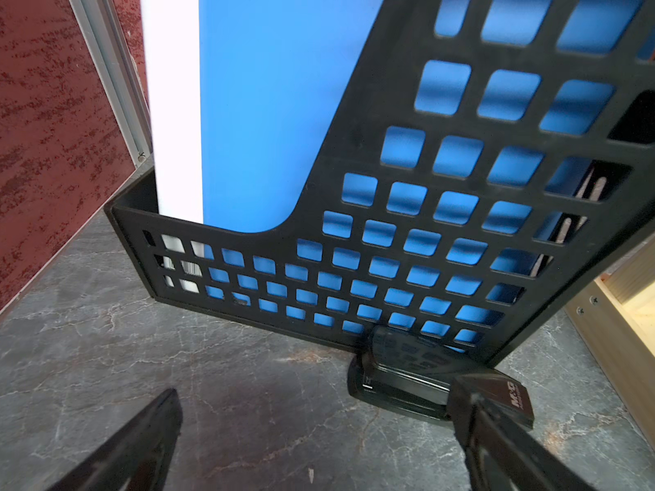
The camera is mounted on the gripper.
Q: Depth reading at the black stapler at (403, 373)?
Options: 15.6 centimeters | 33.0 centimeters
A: 15.6 centimeters
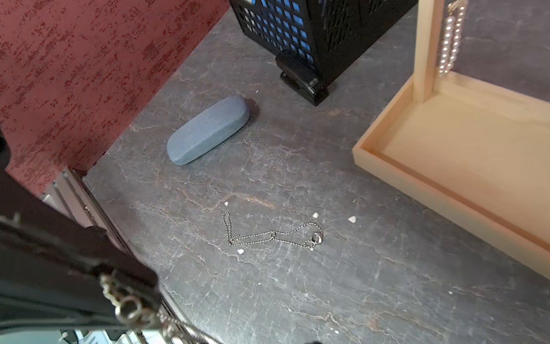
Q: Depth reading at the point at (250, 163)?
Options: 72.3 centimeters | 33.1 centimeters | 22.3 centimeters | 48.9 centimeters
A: 48.9 centimeters
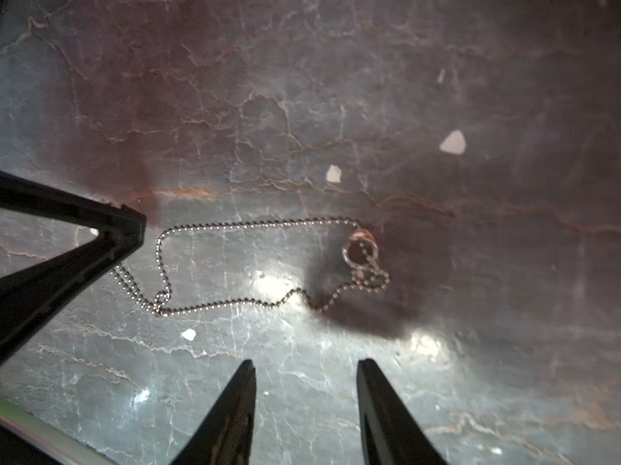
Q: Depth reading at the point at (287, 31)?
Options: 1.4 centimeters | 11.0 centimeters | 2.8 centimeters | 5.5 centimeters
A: 11.0 centimeters
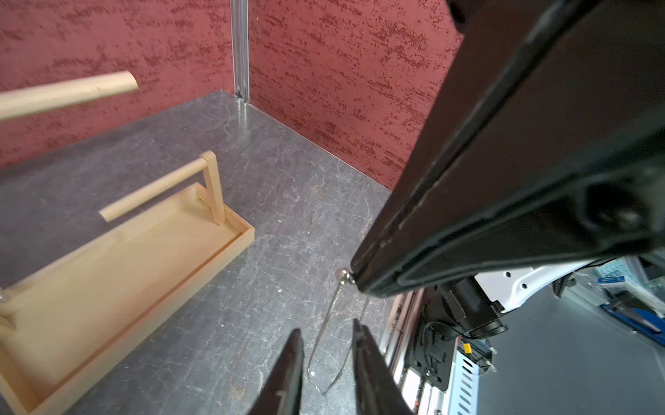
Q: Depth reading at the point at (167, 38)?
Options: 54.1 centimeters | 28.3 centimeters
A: 54.1 centimeters
